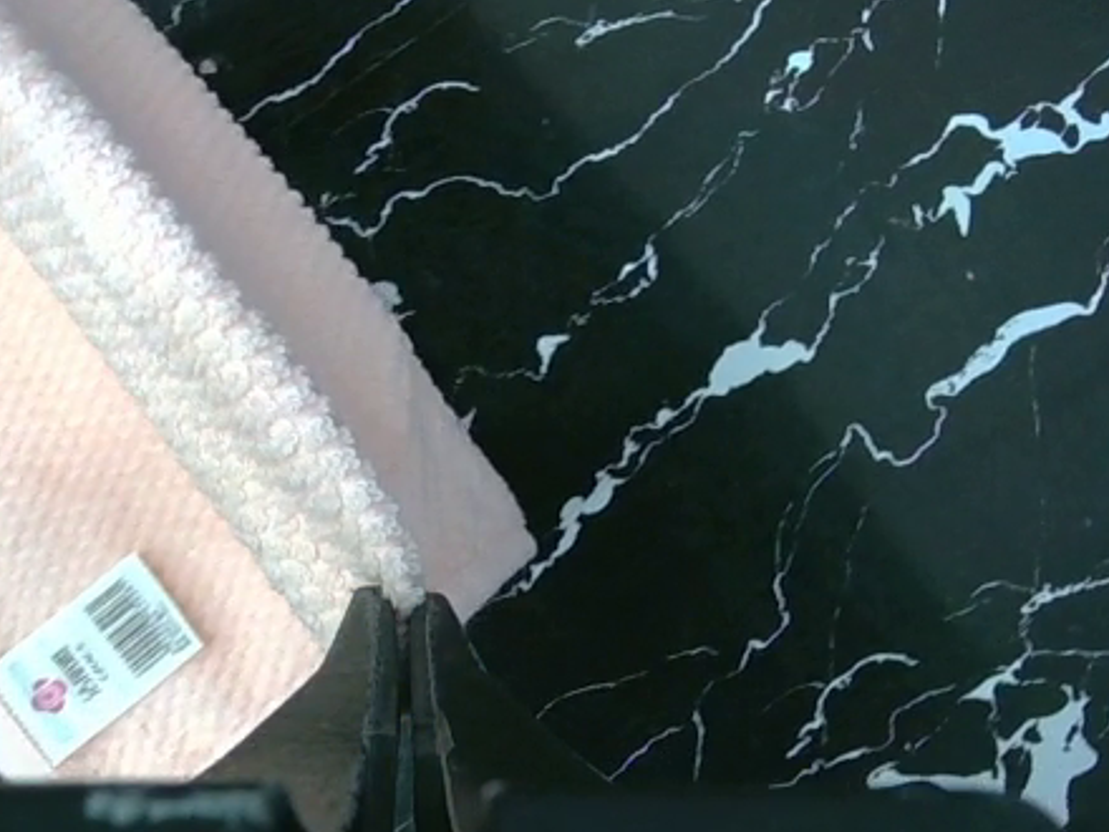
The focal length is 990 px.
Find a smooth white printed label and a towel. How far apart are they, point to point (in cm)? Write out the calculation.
Smooth white printed label: at (122, 639), depth ≈ 25.1 cm
Towel: at (34, 331), depth ≈ 26.3 cm
Difference in the image plane ≈ 8.5 cm
Depth difference = 26.3 - 25.1 = 1.2 cm
Total distance = sqrt(difference in the image plane^2 + depth difference^2) = sqrt(8.5^2 + 1.2^2) = 8.6 cm
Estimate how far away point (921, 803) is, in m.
0.034
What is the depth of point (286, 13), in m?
0.274
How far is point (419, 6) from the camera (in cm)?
27.2
